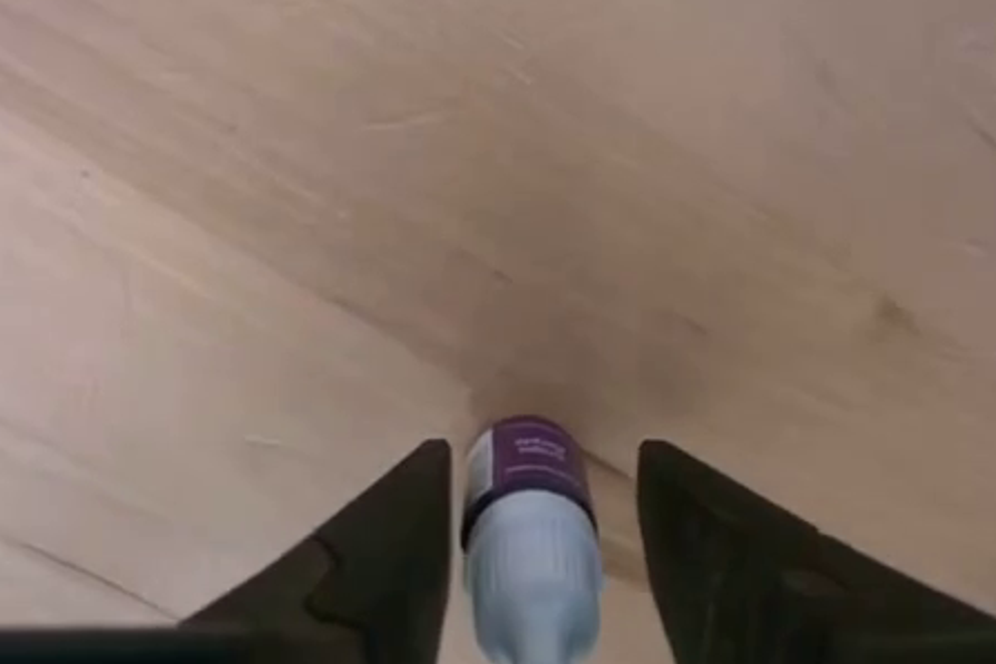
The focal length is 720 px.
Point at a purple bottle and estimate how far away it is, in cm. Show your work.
Location: (529, 535)
Endpoints: (464, 566), (600, 553)
Size in pixels = sqrt((600 - 464)**2 + (566 - 553)**2) = 137 px
Actual size ~ 1.6 cm
Depth = focal length * actual size / size in pixels = 720 * 1.6 / 137 = 8.4 cm
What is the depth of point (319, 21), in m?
0.096
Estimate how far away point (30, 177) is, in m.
0.102
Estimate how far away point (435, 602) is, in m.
0.080
